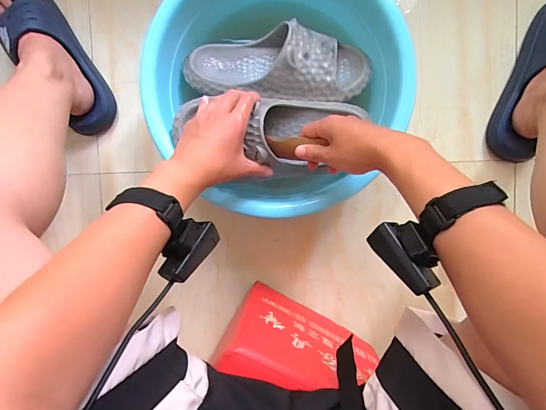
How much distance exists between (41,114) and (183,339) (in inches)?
17.55

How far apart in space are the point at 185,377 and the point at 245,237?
33.3cm

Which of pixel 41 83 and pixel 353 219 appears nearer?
pixel 41 83

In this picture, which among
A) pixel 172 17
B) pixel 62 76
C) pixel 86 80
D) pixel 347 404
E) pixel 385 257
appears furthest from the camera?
pixel 86 80

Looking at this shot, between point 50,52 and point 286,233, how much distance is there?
1.667ft

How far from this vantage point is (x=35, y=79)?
0.51 m

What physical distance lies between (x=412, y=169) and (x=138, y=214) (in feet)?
0.82

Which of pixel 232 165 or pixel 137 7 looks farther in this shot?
pixel 137 7

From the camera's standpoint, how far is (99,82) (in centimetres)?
64.0

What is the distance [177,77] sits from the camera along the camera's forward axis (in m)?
0.55

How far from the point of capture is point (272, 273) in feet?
2.20

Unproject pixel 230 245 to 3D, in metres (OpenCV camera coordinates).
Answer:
(-0.082, 0.078, 0.652)

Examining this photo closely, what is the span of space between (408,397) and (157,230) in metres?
0.27

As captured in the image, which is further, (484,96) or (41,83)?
(484,96)

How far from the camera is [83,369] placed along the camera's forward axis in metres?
0.23

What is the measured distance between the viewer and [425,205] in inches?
11.49

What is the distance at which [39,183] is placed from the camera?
0.37 meters

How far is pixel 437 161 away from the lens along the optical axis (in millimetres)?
312

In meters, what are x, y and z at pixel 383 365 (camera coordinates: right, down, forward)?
(0.118, 0.171, 0.363)

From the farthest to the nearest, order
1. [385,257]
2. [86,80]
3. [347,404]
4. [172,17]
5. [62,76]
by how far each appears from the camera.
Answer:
[86,80] > [62,76] > [172,17] > [347,404] > [385,257]

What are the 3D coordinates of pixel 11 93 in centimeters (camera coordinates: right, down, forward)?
(-35.7, -15.2, 46.5)

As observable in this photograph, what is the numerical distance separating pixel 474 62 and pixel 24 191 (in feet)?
2.43

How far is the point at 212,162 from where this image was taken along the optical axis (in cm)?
39.2
